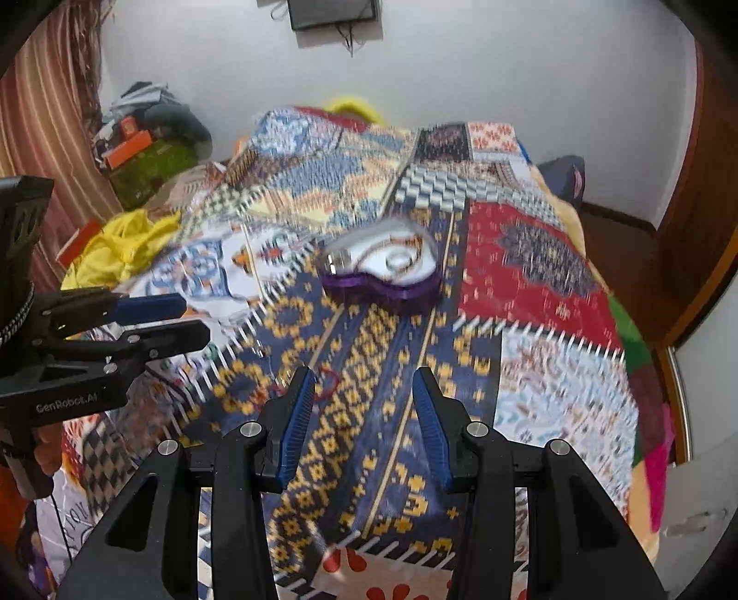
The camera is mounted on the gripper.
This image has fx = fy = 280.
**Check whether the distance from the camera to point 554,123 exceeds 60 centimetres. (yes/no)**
Yes.

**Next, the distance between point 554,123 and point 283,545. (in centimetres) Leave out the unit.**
167.7

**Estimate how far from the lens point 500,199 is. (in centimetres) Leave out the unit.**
32.5

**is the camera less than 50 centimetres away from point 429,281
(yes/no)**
Yes.

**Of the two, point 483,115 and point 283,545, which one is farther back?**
point 483,115

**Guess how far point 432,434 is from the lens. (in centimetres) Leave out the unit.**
8.4

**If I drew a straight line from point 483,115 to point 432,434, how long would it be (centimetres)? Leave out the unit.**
148.7

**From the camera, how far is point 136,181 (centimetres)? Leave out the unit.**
113.9

